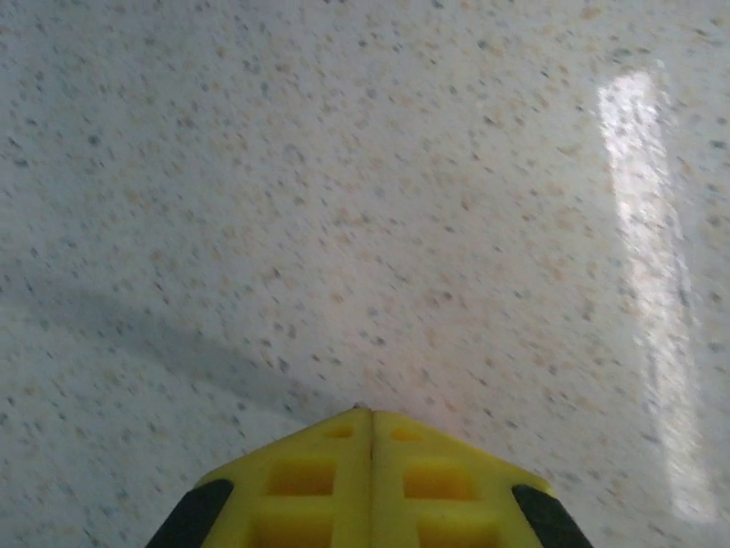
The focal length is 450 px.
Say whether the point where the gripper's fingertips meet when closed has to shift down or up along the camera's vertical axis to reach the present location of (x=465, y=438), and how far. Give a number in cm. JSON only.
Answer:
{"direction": "down", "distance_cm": 2.0}

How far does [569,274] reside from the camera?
141 mm

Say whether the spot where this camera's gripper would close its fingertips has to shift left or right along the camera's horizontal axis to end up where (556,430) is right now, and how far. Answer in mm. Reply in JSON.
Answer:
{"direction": "right", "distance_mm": 60}

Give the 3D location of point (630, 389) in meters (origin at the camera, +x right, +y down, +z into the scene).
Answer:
(0.083, 0.037, 0.138)

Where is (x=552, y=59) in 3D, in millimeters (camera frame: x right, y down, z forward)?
(61, -69, 143)

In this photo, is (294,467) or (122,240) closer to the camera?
(294,467)

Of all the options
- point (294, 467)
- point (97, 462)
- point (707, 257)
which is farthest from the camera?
point (97, 462)

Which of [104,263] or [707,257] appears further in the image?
[104,263]

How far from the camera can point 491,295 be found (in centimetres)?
14.5

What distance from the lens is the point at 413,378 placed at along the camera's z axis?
0.484ft

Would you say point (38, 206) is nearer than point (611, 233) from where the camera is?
No

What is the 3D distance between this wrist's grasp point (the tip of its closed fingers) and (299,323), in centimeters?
6.7

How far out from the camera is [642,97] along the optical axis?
0.139 meters

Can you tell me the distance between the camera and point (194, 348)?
0.158 metres

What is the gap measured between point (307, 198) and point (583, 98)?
9.6 centimetres

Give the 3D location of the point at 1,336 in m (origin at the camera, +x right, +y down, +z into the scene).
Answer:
(-0.140, 0.024, 0.169)

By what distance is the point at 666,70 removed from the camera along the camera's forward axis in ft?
0.455

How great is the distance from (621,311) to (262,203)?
0.405 feet

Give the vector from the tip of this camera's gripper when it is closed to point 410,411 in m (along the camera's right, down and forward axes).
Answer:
(0.014, 0.012, 0.054)

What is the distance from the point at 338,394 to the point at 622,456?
0.092 meters

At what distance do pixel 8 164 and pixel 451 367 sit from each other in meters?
0.183

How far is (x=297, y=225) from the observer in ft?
0.505

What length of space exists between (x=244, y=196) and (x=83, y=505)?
0.129 metres

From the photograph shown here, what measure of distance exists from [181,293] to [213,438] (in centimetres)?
5.3

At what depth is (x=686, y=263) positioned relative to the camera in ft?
0.449

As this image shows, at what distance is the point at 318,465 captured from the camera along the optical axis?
0.232ft

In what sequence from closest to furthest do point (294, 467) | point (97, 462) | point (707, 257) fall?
point (294, 467) → point (707, 257) → point (97, 462)
